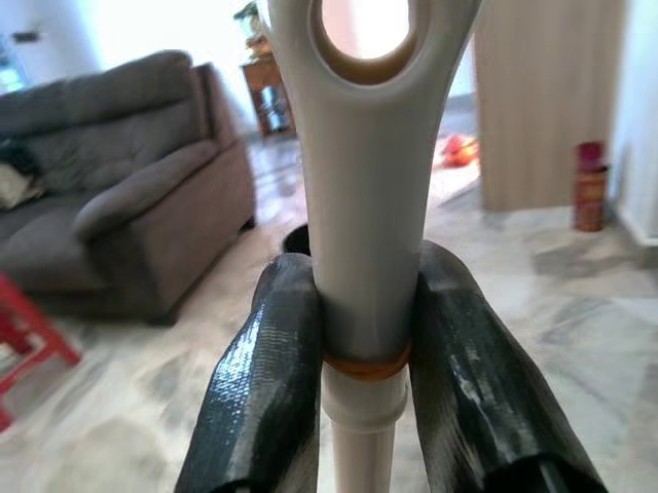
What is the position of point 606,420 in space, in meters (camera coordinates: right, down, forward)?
(0.582, 0.372, 0.877)

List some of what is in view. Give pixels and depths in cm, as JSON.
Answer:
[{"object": "broom handle", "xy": [364, 154], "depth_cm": 6.2}]

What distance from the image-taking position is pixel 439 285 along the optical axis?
8.1 cm

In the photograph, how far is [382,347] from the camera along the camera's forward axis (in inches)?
3.21

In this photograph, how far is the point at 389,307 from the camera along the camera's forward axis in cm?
7.7

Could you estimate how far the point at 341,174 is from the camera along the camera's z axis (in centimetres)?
6.6

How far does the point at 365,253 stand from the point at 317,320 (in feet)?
0.049

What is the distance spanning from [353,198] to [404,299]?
0.91 inches

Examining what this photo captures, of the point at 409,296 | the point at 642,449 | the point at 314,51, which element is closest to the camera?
the point at 314,51

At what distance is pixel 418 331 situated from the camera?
7.6 cm

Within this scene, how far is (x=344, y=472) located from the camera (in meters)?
0.121

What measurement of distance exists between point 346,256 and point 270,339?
2.0 centimetres

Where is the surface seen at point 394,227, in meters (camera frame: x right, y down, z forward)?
(0.011, -0.003, 0.073)

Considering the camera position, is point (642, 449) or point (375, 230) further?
point (642, 449)

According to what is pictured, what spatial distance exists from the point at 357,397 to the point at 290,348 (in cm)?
3.4

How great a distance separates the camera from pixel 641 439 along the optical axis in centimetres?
84.4

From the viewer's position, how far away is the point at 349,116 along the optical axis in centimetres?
6.0

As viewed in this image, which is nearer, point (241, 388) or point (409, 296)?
point (241, 388)
